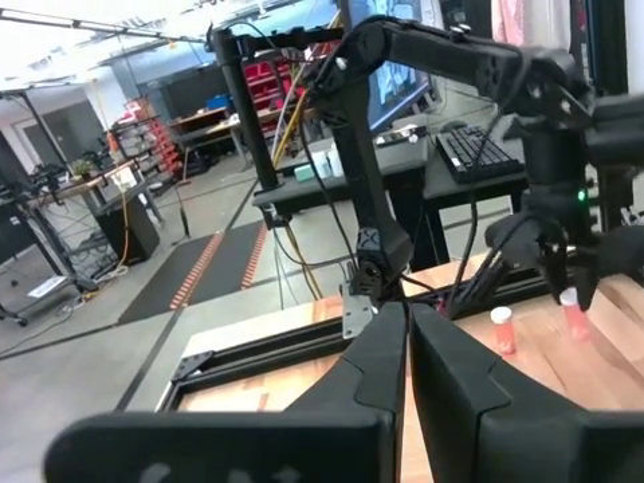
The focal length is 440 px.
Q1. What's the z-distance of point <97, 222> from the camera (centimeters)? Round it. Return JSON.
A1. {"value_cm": 415}

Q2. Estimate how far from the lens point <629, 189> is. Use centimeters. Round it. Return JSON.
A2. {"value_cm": 57}

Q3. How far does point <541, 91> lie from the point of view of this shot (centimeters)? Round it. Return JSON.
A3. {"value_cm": 38}

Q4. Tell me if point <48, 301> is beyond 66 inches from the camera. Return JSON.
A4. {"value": true}

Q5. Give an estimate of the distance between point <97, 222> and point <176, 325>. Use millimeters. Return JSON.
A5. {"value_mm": 1797}

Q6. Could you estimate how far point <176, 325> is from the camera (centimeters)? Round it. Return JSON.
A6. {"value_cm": 291}

